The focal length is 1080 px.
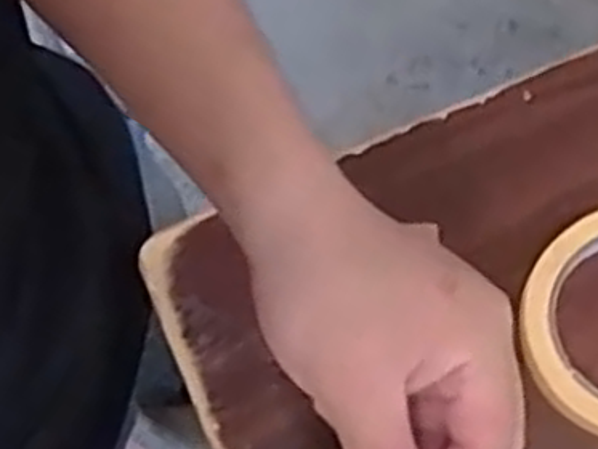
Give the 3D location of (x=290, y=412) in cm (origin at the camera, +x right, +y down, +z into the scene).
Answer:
(-0.3, 8.2, 46.8)

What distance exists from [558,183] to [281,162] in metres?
0.196

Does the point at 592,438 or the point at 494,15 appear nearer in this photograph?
the point at 592,438

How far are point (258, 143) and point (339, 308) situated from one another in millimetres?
58

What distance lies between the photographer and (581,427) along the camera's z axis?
44.5 cm

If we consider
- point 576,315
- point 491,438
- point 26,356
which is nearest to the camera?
point 491,438

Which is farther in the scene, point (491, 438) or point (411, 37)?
point (411, 37)

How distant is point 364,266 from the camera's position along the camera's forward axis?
1.087ft

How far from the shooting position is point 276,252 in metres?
0.336

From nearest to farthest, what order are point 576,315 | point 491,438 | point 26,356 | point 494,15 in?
point 491,438
point 26,356
point 576,315
point 494,15

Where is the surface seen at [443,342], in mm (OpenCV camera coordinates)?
(44, 36, 325)

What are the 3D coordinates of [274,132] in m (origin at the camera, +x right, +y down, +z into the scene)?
(-0.008, -0.029, 0.346)

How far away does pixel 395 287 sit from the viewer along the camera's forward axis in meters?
0.329

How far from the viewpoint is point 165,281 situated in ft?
1.608

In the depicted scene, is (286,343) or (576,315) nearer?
(286,343)

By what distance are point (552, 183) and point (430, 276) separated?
18.2 cm

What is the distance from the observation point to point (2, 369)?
1.382 ft

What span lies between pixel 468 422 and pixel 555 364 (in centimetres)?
13.1

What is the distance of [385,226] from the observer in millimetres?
345

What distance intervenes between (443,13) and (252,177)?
1310mm

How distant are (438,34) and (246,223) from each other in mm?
1302

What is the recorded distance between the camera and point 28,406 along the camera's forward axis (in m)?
0.442

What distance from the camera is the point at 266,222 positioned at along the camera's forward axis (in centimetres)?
33.7
